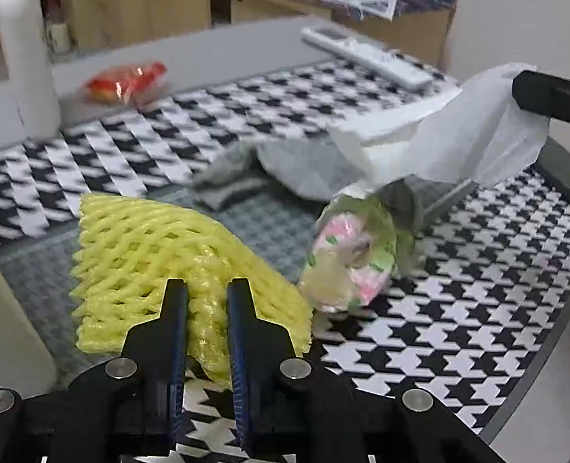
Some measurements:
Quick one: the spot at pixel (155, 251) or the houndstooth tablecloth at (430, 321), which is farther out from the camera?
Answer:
houndstooth tablecloth at (430, 321)
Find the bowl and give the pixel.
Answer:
Not in the image
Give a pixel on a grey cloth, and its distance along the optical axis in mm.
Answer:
(268, 172), 258 mm
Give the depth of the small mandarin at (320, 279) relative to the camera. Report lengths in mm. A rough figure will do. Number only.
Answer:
Not found
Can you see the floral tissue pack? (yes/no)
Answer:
Yes
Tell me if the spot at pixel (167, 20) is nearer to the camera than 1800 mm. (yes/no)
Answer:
Yes
